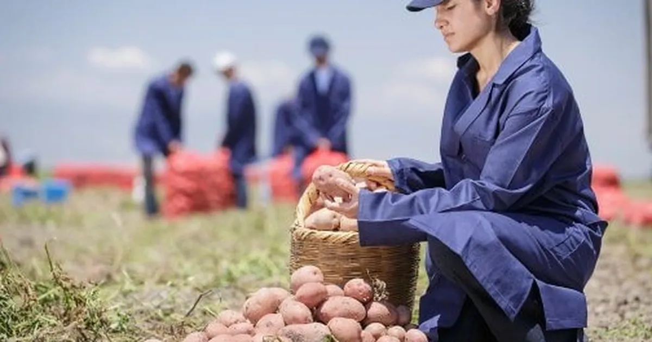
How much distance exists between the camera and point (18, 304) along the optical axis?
4109mm

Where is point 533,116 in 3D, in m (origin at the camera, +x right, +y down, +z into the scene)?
(0.64, -0.17, 3.43)

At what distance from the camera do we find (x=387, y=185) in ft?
13.3

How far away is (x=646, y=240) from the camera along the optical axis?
841cm

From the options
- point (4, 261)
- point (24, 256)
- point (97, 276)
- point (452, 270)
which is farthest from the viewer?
point (24, 256)

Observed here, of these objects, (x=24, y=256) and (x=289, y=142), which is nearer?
(x=24, y=256)

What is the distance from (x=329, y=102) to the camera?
11.6 m

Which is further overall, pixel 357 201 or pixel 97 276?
pixel 97 276

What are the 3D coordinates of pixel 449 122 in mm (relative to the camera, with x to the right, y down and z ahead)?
(420, -163, 3777)

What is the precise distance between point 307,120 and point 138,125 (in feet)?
6.53

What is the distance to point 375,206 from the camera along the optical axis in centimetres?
351

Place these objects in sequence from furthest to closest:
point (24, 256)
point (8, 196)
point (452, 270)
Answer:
point (8, 196) → point (24, 256) → point (452, 270)

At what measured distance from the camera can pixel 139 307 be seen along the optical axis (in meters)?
4.55

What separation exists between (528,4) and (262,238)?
16.9ft

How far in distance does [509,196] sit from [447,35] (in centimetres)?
61

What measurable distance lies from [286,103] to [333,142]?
6.38m

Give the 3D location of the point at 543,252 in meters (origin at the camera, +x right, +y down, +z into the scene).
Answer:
(0.67, 0.25, 3.45)

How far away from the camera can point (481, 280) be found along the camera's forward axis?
3361mm

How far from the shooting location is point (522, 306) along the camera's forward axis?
341cm

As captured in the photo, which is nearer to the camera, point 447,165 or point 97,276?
point 447,165

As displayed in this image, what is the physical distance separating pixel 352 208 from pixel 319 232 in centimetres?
21

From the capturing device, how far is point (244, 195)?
12.3 metres

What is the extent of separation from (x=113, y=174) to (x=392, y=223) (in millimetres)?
15740
